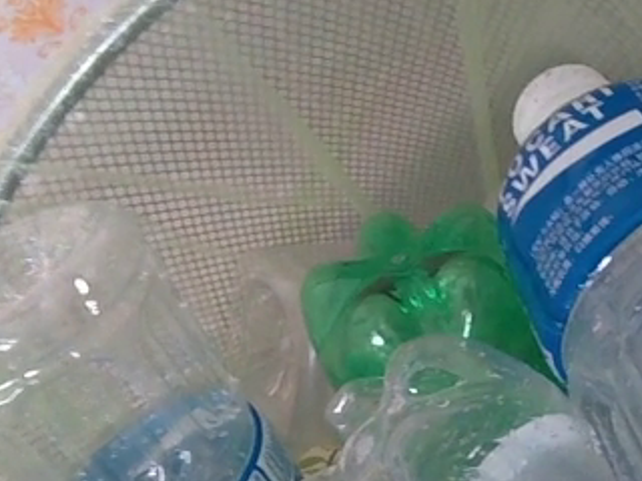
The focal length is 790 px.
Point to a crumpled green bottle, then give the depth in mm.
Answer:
(424, 285), 196 mm

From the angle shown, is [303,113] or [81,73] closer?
[81,73]

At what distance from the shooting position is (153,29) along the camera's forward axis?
20.8 cm

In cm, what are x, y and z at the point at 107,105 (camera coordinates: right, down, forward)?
(-5.4, -3.4, 21.3)

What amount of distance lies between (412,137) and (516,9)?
0.059m

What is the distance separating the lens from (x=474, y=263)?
0.638 feet

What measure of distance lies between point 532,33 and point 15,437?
0.175 meters

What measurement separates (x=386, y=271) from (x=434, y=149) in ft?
0.226

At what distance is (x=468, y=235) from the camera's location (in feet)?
0.672

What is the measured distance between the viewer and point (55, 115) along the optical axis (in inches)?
8.32

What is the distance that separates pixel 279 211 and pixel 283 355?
2.14 inches

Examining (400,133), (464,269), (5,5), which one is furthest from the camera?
(5,5)

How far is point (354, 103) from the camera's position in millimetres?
236

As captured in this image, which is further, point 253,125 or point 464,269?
point 253,125

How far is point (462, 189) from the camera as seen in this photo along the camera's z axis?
278 mm

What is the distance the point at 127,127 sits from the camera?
0.713ft

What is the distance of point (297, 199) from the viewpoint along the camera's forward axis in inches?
10.09

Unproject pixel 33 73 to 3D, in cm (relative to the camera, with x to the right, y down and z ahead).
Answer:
(-14.1, -8.1, 41.3)
